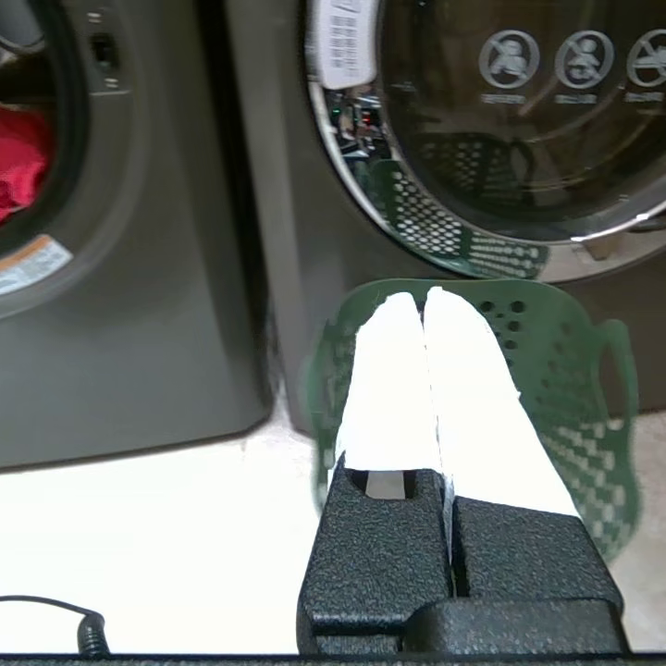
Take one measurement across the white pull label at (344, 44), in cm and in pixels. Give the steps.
Real span ≈ 5.3 cm
Opposite edges: (315, 44), (374, 44)
Span in the image = 374 − 315 = 59 px
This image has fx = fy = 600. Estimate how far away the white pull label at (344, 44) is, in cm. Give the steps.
Distance = focal length × real span ÷ span in the image = 600 × 5.3 ÷ 59 = 53.9 cm
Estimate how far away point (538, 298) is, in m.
0.728
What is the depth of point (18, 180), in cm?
71.7
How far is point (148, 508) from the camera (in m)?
0.839
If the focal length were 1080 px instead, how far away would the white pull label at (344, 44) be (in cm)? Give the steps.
Distance = focal length × real span ÷ span in the image = 1080 × 5.3 ÷ 59 = 97.0 cm
